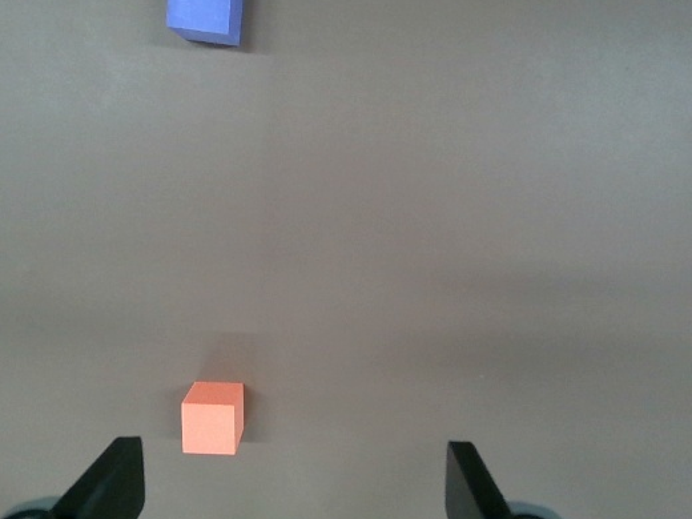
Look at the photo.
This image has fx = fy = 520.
<question>How distant is the spot at [449, 302] from the spot at [636, 33] in inches?</question>
<answer>roughly 14.0in</answer>
<question>How distant is the spot at [173, 328] from the spot at [15, 107] in inches?</question>
<answer>roughly 11.8in</answer>
<question>How distant is the spot at [524, 1] from the spot at [336, 57] in inches?</question>
<answer>roughly 8.2in</answer>
<question>How far does the spot at [449, 302] lie from the point of view of this shot in inches?</question>
<answer>roughly 24.3in</answer>
<question>For this image, determine the depth of the spot at [636, 33]. (in inches)</question>
<answer>roughly 22.0in</answer>
<question>Could you estimate how far the spot at [15, 107] is from the camera in inches?</question>
<answer>roughly 21.8in</answer>
<question>So how far away from us is the spot at [173, 328] in this picture in inches?</question>
<answer>roughly 24.2in</answer>
